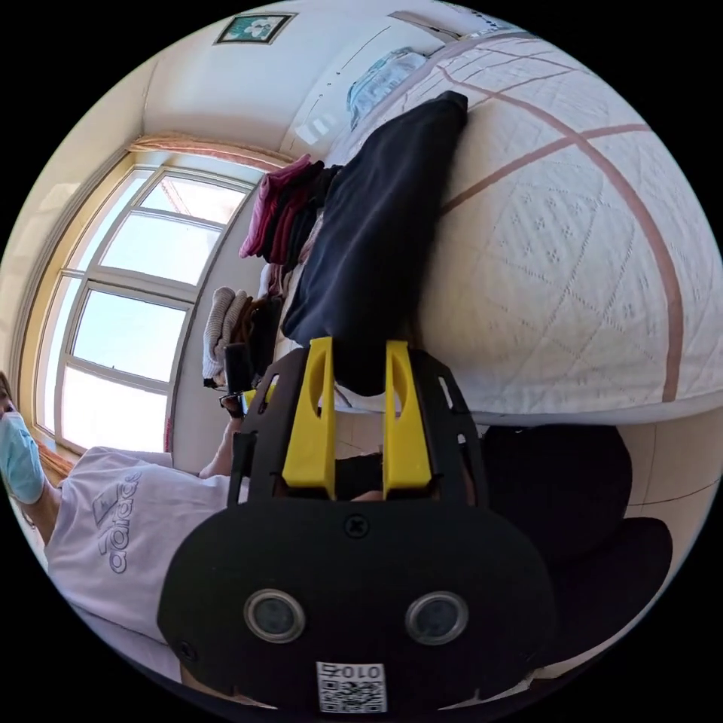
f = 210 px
> At what distance from the camera does the spot at [479, 360] appear in millimetres? Digits only.
139
> hey which is further back, the spot at [303, 212] or the spot at [205, 231]
spot at [205, 231]
> Depth estimate for the spot at [409, 483], please. Use millimetres. Digits only.
60
> In this picture, how far from the camera is the spot at [240, 213] in millimetres? Digits only.
1401
> The spot at [253, 193] is how far from the camera in millimetres? Digits only.
1459
